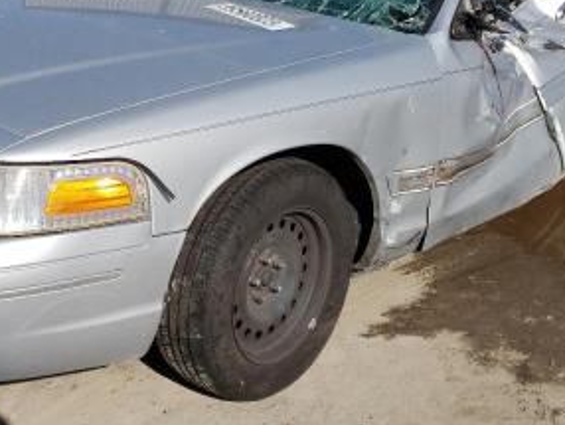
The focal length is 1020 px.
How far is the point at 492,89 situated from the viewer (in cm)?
367

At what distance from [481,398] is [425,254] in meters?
1.10

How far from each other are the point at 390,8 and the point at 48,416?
180 centimetres

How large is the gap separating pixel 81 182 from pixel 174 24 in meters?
0.93

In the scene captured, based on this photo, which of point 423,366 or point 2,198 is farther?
point 423,366

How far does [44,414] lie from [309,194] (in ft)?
3.42

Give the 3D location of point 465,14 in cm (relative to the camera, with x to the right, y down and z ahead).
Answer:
(65, -70, 359)

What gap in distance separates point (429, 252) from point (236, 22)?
1.48 metres

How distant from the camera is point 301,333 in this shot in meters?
3.26

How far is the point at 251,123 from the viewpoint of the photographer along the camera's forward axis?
111 inches

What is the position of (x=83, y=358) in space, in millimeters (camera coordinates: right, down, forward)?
(-530, 388, 2725)

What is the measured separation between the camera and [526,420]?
10.5ft

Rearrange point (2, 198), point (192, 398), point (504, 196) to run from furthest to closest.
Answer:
1. point (504, 196)
2. point (192, 398)
3. point (2, 198)

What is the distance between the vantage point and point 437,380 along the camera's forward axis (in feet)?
11.1

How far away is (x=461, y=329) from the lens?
3712mm

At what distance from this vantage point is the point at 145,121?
263 cm

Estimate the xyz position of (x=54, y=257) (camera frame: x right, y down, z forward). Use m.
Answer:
(-0.57, 0.11, 2.53)

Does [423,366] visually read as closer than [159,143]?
No

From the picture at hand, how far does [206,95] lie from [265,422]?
40.3 inches

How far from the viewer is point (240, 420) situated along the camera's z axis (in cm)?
312

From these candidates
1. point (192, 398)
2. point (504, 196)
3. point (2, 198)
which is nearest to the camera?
point (2, 198)

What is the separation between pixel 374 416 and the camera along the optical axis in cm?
317

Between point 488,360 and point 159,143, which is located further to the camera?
point 488,360
